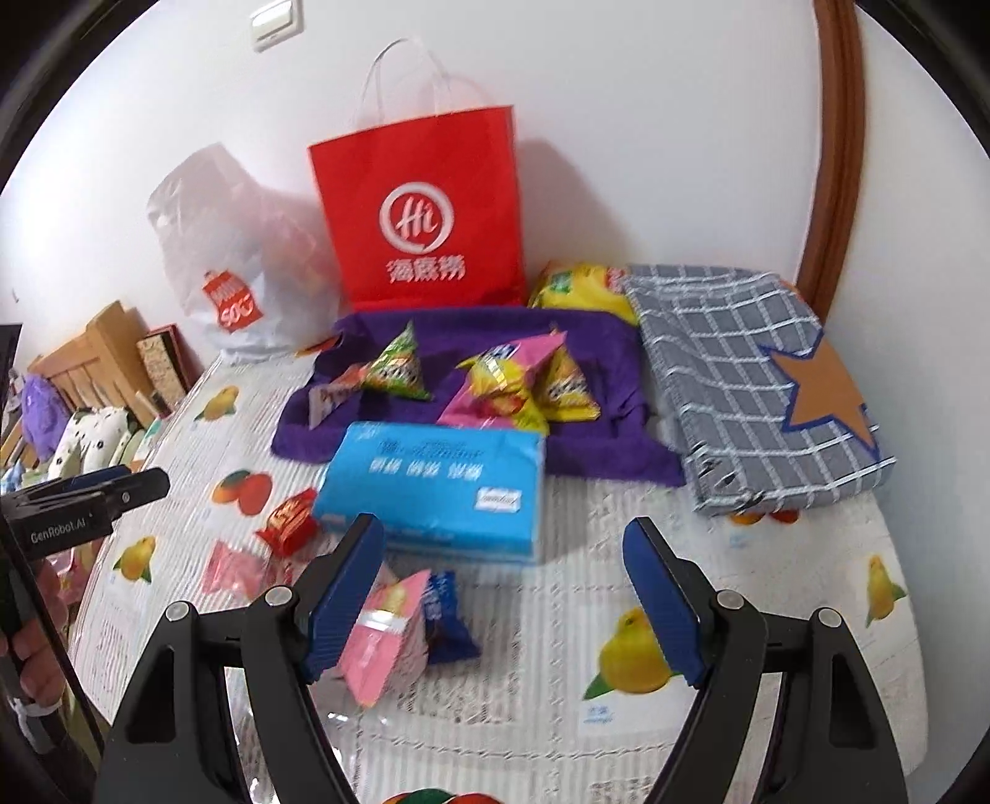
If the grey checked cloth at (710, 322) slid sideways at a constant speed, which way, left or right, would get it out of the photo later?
left
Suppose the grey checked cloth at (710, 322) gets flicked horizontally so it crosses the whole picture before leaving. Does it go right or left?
left
